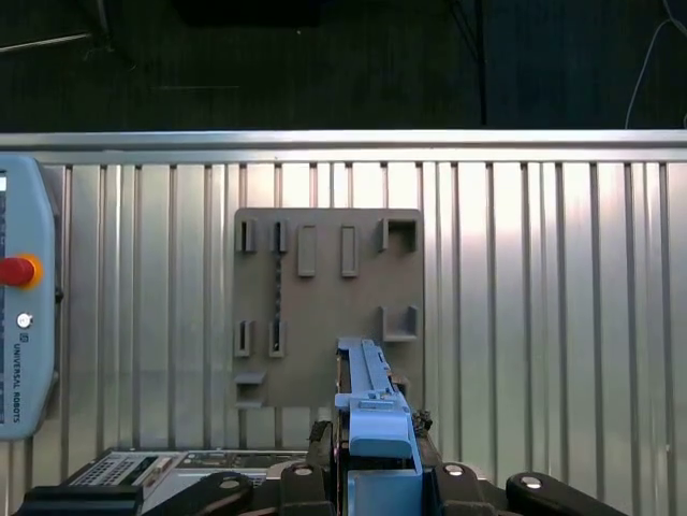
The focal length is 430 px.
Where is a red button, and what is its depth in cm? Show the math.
Position in the image: (17, 271)
Edge pixels: (17, 258), (17, 286)
Apparent size = 286 − 258 = 28 px
Physical size ≈ 2.8 cm
Depth = focal length × physical size / apparent size = 430 × 2.8 / 28 = 43.0 cm
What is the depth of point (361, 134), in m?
0.478
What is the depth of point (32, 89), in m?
1.292
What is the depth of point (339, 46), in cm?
130.0
